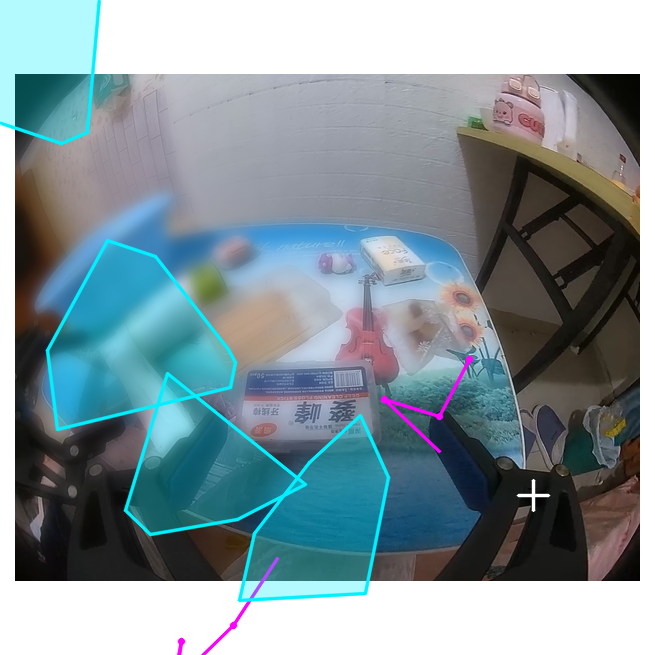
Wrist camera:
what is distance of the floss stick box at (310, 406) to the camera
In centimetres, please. Somewhere near 12.5 centimeters.
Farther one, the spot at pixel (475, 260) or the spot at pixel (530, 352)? The spot at pixel (530, 352) is the more distant one.
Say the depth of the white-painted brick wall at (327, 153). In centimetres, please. Around 52.8 centimeters.
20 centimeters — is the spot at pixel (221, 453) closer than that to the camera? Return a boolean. true
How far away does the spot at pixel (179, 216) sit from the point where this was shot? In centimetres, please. About 74.7 centimeters from the camera.
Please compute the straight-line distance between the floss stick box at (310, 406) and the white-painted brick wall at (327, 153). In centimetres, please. roughly 70.5 centimeters
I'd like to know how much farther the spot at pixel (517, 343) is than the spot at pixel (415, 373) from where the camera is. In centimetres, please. Around 68.3 centimeters, I think.
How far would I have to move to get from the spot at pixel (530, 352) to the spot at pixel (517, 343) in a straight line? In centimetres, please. Just about 9.3 centimeters.
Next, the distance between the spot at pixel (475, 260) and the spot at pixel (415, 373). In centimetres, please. Best guess: 77.9 centimeters.
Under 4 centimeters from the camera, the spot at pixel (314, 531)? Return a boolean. false
